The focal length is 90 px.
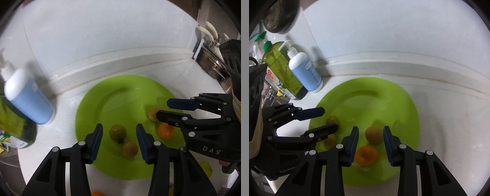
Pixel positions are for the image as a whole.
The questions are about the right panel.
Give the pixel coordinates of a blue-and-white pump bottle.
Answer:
(305, 72)

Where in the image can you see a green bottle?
(284,68)

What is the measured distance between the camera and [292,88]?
210 millimetres

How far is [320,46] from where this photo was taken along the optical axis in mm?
202

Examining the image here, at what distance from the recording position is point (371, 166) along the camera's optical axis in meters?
0.119

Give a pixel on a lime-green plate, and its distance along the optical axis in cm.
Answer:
(369, 96), 20.0 cm

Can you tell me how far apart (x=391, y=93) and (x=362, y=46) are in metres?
0.136

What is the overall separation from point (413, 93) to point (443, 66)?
111mm

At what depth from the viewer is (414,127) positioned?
0.134 metres

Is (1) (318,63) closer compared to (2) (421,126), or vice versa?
(2) (421,126)

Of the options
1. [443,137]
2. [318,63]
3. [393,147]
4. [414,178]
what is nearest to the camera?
[414,178]

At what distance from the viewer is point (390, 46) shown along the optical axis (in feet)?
0.589

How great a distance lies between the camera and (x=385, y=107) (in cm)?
18.0

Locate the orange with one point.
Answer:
[367,155]

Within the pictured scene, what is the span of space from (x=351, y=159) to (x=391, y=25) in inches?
8.83

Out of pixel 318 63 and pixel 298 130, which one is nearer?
pixel 298 130

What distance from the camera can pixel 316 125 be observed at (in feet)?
0.563

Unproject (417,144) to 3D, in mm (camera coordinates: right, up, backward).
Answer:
(70, -61, -118)

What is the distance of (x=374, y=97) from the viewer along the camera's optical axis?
0.643 ft

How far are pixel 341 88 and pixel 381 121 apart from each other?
123 mm

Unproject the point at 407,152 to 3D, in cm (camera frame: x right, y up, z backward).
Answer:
(3.2, -4.2, -6.6)
